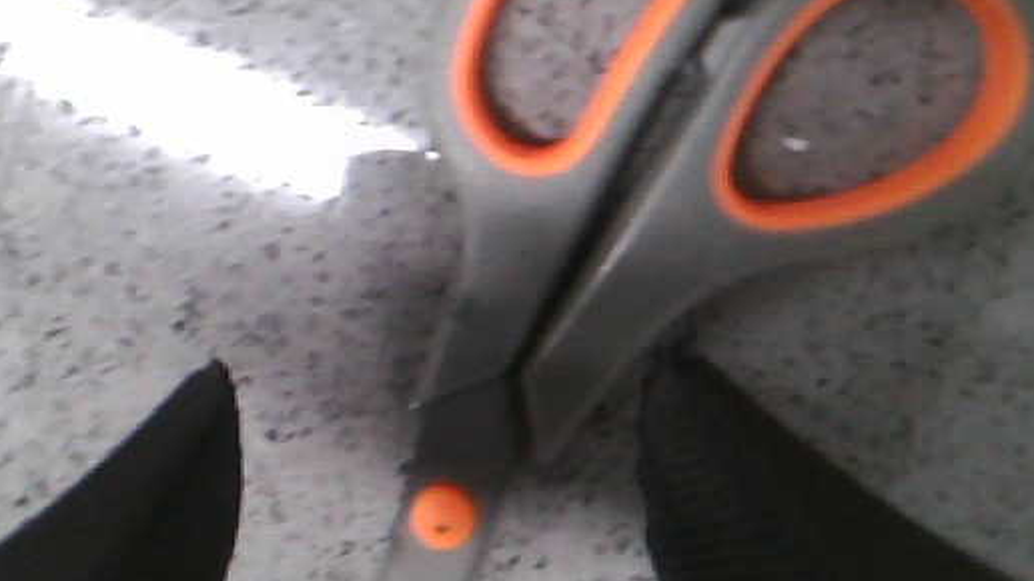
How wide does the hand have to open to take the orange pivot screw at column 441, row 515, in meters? around 0.011 meters
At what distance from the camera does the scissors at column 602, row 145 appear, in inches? around 5.4 inches
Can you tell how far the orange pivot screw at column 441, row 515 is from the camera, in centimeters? around 14.6 centimeters
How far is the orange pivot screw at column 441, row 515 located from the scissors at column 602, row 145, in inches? around 2.4 inches
